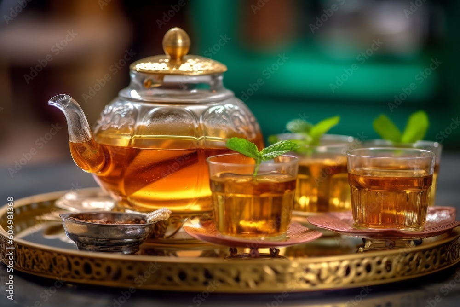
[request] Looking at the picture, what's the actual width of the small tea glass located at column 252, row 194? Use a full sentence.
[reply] A grasp on the small tea glass located at column 252, row 194 requires a jaw opening of about 6.4 cm.
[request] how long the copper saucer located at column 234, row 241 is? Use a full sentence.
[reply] The actual length of the copper saucer located at column 234, row 241 is close to 10.2 cm.
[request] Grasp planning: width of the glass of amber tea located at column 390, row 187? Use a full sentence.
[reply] The estimated width of the glass of amber tea located at column 390, row 187 is 6.4 cm.
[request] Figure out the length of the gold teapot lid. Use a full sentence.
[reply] The estimate for the length of the gold teapot lid is 8.1 cm.
